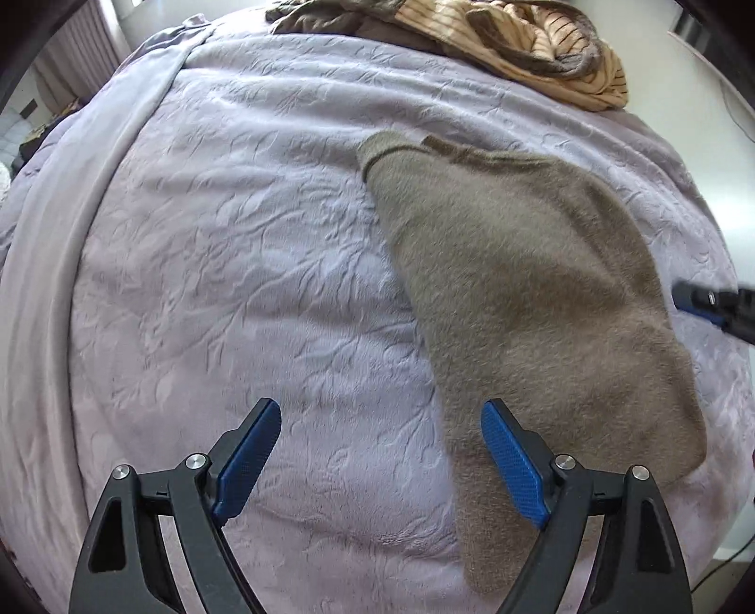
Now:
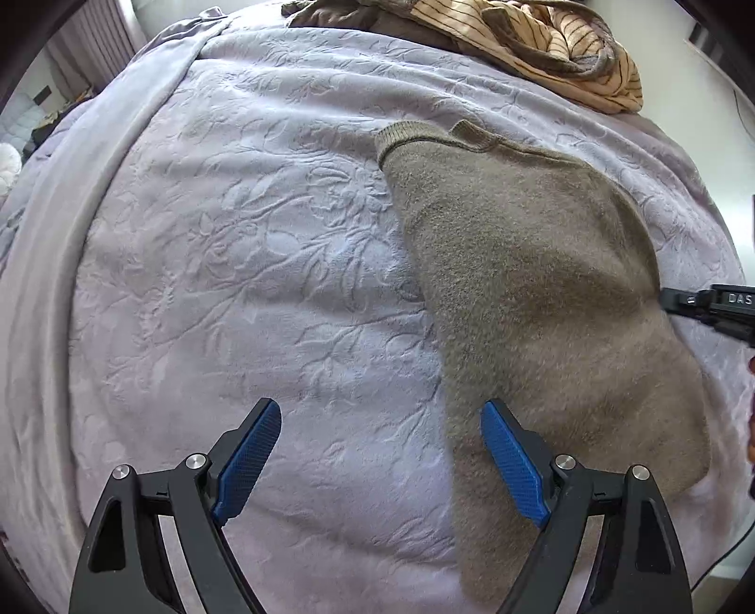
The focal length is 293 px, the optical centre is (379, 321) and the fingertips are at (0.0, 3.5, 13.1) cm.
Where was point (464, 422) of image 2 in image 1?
[456, 426]
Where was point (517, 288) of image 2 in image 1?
[494, 296]
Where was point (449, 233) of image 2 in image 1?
[427, 248]
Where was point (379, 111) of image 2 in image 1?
[367, 121]
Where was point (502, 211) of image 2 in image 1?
[477, 219]
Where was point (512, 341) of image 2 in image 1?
[493, 347]
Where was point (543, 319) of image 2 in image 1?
[523, 323]
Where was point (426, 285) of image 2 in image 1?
[412, 299]
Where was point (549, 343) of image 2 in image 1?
[531, 346]
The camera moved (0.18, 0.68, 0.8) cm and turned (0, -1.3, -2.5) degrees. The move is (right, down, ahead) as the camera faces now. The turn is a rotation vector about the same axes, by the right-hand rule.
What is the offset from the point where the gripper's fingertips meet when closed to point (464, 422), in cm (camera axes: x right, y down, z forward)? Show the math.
Same point in image 1: (456, 426)
Lens distortion: small
With the camera's turn undone = (456, 426) rotated by (0, 1.3, 2.5) degrees = (458, 430)
Shift in y = 430 - 422 = 8 px, too small to triangulate
Depth ≈ 13.7 cm
Right of the camera ≈ 4.3 cm
Down from the camera ≈ 5.0 cm
From the fingertips = (right, down, depth) - fingertips = (4.3, 5.0, 13.7) - (0.0, 3.5, 13.1) = (4.3, 1.5, 0.6) cm
Between the fingers? maybe
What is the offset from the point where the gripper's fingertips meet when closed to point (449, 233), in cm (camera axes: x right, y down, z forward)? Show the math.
Same point in image 1: (427, 248)
Lens distortion: small
With the camera's turn undone = (427, 248) rotated by (0, 1.3, 2.5) degrees = (437, 250)
Shift in y = 250 - 233 = 17 px
Pixels from centre = 250 - 321 = -71 px
Depth = (focal length * move down - pixels from centre * move ahead) / shift = (293 * 0.68 - (-71) * 0.8) / 17 = (199.24 - (-56.8)) / 17 = 256.04 / 17 = 15.1 cm
Right of the camera ≈ 3.8 cm
Down from the camera ≈ -4.8 cm
From the fingertips = (right, down, depth) - fingertips = (3.8, -4.8, 15.1) - (0.0, 3.5, 13.1) = (3.8, -8.3, 2.0) cm
Between the fingers? no
